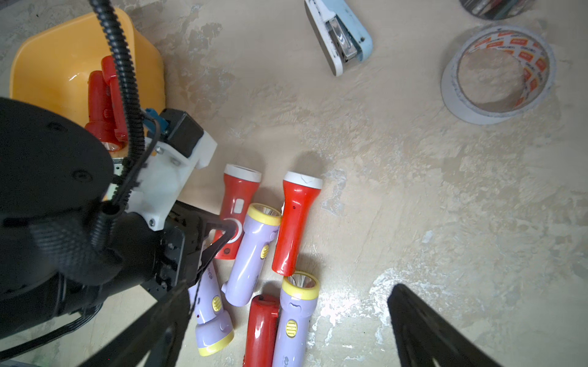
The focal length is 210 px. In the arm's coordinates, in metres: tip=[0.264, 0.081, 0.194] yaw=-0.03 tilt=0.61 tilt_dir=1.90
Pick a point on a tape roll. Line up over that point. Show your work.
Tape roll: at (513, 40)
Spot straight below the gripper: (325, 238)
Error right in the picture ≈ 0.205 m
Error up in the picture ≈ 0.205 m
Picture right, in the arm's axes = (cos(yaw), sin(yaw)) = (cos(-0.03), sin(-0.03)) = (1.000, -0.030)
Picture up, in the arm's axes = (-sin(yaw), cos(yaw)) = (0.030, 1.000)
Move = error right × picture right + error up × picture up = 0.205 × (1.000, -0.030) + 0.205 × (0.030, 1.000) = (0.211, 0.199) m
New position = tip + move = (0.264, 0.081) + (0.211, 0.199) = (0.475, 0.280) m
Distance to move = √(0.211² + 0.199²) = 0.290 m
Lined up before moving (within 0.02 m)? 0.290 ≥ 0.02, so no
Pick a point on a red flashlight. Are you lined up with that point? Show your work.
Red flashlight: at (303, 186)
Spot straight below the gripper: (325, 238)
Error right in the picture ≈ -0.020 m
Error up in the picture ≈ 0.059 m
Picture right, in the arm's axes = (cos(yaw), sin(yaw)) = (cos(-0.03), sin(-0.03)) = (1.000, -0.030)
Picture up, in the arm's axes = (-sin(yaw), cos(yaw)) = (0.030, 1.000)
Move = error right × picture right + error up × picture up = -0.020 × (1.000, -0.030) + 0.059 × (0.030, 1.000) = (-0.018, 0.060) m
New position = tip + move = (0.264, 0.081) + (-0.018, 0.060) = (0.246, 0.141) m
Distance to move = √((-0.018)² + 0.060²) = 0.063 m
Lined up (within 0.02 m)? 0.063 ≥ 0.02, so no
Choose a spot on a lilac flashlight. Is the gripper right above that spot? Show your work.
Lilac flashlight: at (264, 217)
Spot straight below the gripper: (325, 238)
Error right in the picture ≈ -0.069 m
Error up in the picture ≈ 0.026 m
Picture right, in the arm's axes = (cos(yaw), sin(yaw)) = (cos(-0.03), sin(-0.03)) = (1.000, -0.030)
Picture up, in the arm's axes = (-sin(yaw), cos(yaw)) = (0.030, 1.000)
Move = error right × picture right + error up × picture up = -0.069 × (1.000, -0.030) + 0.026 × (0.030, 1.000) = (-0.068, 0.028) m
New position = tip + move = (0.264, 0.081) + (-0.068, 0.028) = (0.196, 0.109) m
Distance to move = √((-0.068)² + 0.028²) = 0.074 m
Lined up (within 0.02 m)? 0.074 ≥ 0.02, so no
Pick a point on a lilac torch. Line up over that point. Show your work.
Lilac torch: at (215, 334)
Spot straight below the gripper: (325, 238)
Error right in the picture ≈ -0.137 m
Error up in the picture ≈ -0.114 m
Picture right, in the arm's axes = (cos(yaw), sin(yaw)) = (cos(-0.03), sin(-0.03)) = (1.000, -0.030)
Picture up, in the arm's axes = (-sin(yaw), cos(yaw)) = (0.030, 1.000)
Move = error right × picture right + error up × picture up = -0.137 × (1.000, -0.030) + (-0.114) × (0.030, 1.000) = (-0.140, -0.110) m
New position = tip + move = (0.264, 0.081) + (-0.140, -0.110) = (0.124, -0.029) m
Distance to move = √((-0.140)² + (-0.110)²) = 0.178 m
Lined up before moving (within 0.02 m)? 0.178 ≥ 0.02, so no
